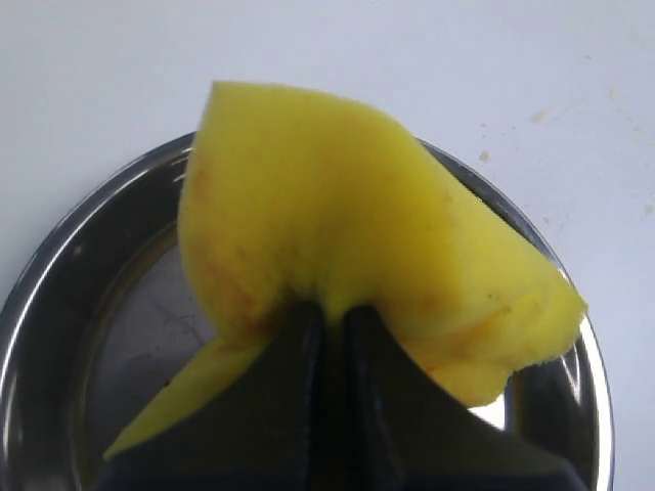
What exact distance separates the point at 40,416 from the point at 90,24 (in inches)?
8.45

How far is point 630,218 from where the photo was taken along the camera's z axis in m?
0.304

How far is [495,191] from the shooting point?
252 millimetres

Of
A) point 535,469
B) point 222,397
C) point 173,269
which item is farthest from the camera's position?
point 173,269

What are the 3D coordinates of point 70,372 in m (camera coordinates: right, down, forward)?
(-0.102, 0.059, 0.203)

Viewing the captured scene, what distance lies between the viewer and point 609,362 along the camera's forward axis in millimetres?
266

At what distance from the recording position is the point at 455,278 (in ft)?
0.432

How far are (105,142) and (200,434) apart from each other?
0.771ft

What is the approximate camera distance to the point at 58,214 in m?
0.245

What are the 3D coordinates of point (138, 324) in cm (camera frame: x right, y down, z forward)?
(-8.2, 4.4, 22.3)

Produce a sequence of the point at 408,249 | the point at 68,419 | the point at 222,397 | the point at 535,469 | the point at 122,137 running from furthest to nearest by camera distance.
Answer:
the point at 122,137 > the point at 68,419 > the point at 408,249 > the point at 222,397 > the point at 535,469

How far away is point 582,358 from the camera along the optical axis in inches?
8.79

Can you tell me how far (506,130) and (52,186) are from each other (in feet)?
0.845

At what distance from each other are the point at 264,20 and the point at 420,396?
290mm

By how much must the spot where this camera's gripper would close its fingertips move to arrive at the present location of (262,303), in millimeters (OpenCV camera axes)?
(-18, -14, 6)

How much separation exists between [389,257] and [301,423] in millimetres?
65

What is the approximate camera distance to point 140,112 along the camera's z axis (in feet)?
0.903

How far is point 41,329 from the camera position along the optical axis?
19.1 cm

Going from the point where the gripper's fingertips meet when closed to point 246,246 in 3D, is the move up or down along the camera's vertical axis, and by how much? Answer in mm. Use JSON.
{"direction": "up", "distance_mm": 28}

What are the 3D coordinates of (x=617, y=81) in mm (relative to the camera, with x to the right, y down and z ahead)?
(200, -99, 349)

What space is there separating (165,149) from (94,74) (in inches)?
3.75

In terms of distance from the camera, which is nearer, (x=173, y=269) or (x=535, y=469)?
(x=535, y=469)

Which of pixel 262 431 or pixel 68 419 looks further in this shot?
pixel 68 419

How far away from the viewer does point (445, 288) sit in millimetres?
130

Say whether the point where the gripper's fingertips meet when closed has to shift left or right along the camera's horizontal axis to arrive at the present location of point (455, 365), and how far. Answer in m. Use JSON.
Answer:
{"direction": "right", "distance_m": 0.035}

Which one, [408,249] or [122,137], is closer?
[408,249]

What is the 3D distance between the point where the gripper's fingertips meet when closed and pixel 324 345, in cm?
2.1
